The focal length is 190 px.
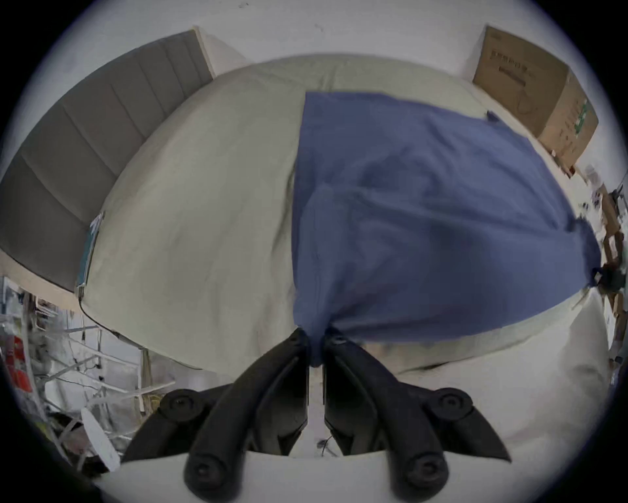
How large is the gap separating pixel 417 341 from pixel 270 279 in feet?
0.43

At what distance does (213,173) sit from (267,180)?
0.276 feet

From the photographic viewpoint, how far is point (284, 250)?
0.481 ft

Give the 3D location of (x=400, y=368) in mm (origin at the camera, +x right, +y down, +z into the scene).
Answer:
(71, 95, 123)

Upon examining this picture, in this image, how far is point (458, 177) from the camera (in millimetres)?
165

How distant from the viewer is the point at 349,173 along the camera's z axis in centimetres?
17.4

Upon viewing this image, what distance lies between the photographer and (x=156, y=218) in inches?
7.13

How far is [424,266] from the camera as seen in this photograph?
143 mm

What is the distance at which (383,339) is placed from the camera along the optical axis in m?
0.13

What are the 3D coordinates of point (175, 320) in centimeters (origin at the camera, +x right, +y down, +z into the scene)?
(-12.3, 6.1, 12.9)

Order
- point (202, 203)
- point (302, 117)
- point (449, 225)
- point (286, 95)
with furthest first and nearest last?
point (286, 95) → point (302, 117) → point (202, 203) → point (449, 225)

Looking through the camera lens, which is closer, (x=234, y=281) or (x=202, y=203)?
(x=234, y=281)

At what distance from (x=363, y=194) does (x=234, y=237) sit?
0.12 meters

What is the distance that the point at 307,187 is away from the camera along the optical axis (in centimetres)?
17.2

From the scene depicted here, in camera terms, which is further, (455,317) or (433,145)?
(433,145)

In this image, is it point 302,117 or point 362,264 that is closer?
point 362,264

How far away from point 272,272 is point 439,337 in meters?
0.15

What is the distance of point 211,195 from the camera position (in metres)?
0.18

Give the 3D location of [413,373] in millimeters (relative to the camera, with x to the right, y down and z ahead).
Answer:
(83, 101, 120)

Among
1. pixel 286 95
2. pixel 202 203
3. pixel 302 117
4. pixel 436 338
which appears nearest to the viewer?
pixel 436 338

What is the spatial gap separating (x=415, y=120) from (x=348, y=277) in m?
0.26

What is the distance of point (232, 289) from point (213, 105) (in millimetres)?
482

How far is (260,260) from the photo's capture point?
0.14 meters
